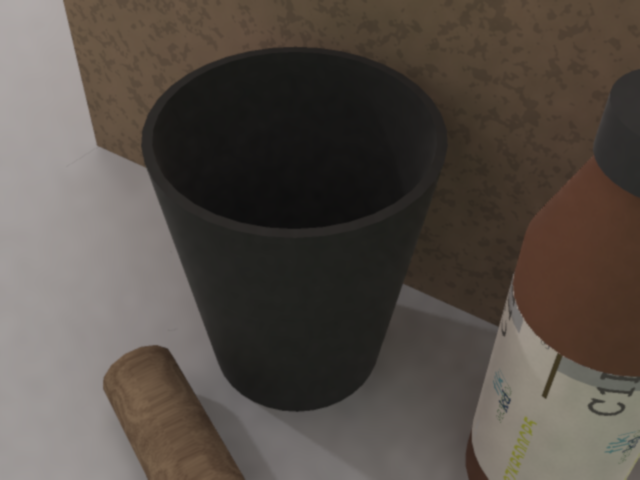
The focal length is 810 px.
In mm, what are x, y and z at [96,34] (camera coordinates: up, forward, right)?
(82, 321, -89)

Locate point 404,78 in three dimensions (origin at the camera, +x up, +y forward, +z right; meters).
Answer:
(0.049, 0.244, 0.026)

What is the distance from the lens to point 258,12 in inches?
10.55

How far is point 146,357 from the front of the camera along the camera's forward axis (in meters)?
0.257

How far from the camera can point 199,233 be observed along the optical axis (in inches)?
8.14

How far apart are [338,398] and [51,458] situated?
9.5 centimetres

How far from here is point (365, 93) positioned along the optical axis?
0.255m

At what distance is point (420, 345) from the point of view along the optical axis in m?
0.294

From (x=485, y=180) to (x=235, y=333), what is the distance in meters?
0.094

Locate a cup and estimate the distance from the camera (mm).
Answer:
(295, 173), 281 mm

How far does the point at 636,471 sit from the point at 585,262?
120mm

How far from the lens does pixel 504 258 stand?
277 mm

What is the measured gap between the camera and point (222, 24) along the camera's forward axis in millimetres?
280

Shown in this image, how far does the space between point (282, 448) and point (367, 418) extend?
31 mm

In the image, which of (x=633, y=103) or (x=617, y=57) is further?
(x=617, y=57)

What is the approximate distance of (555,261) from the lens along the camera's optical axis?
0.180 metres

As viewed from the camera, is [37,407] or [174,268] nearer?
[37,407]

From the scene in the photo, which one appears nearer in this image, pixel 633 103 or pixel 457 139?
pixel 633 103
